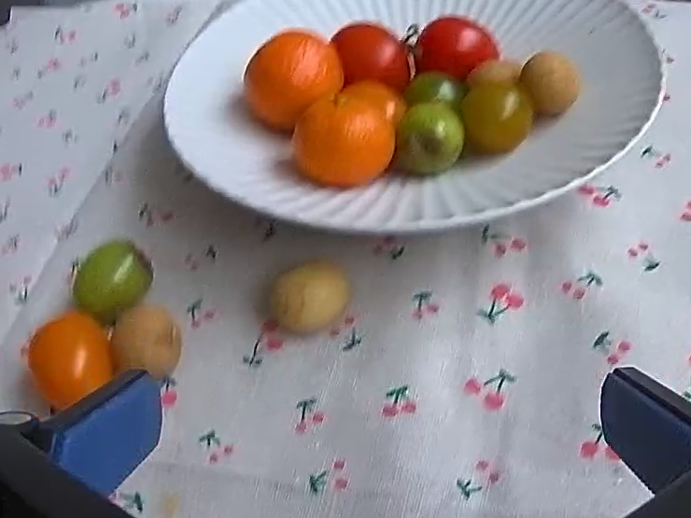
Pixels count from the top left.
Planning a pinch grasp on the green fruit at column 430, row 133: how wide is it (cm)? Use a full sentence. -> The breadth of the green fruit at column 430, row 133 is about 2.5 cm.
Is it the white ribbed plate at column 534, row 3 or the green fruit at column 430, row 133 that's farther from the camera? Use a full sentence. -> Between the white ribbed plate at column 534, row 3 and the green fruit at column 430, row 133, the object deeper in the scene is the white ribbed plate.
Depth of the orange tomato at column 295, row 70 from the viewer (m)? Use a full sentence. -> The distance between the lens and the orange tomato at column 295, row 70 is 0.271 m.
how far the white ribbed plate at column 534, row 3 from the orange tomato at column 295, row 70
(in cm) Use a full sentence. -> The distance separating the white ribbed plate at column 534, row 3 and the orange tomato at column 295, row 70 is roughly 13.2 cm.
